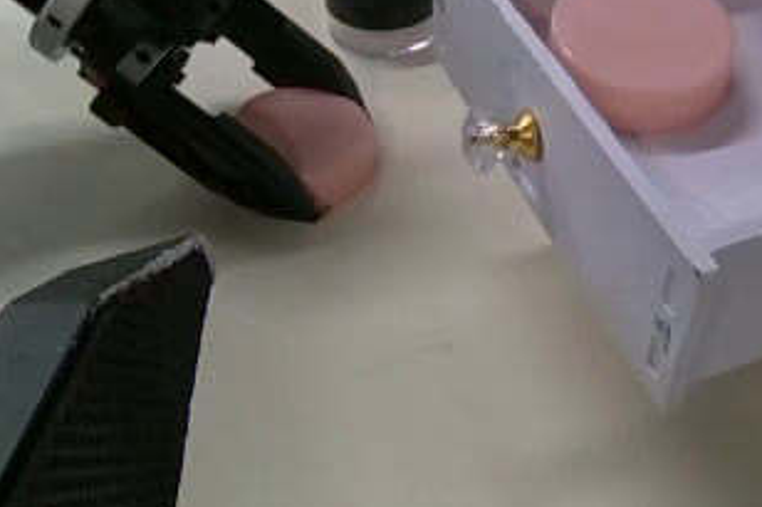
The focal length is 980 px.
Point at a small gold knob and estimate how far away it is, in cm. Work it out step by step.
Location: (493, 142)
Opposite edges: (466, 146), (540, 136)
Size in the image = √((540 - 466)² + (146 - 136)²) = 75 px
Real size ≈ 1.9 cm
Depth = focal length × real size / size in the image = 980 × 1.9 / 75 = 24.8 cm
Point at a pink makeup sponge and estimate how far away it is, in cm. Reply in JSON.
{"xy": [642, 38], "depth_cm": 26.9}
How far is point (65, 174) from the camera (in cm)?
37.0
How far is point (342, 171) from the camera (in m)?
0.354
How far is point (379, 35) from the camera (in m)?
0.421
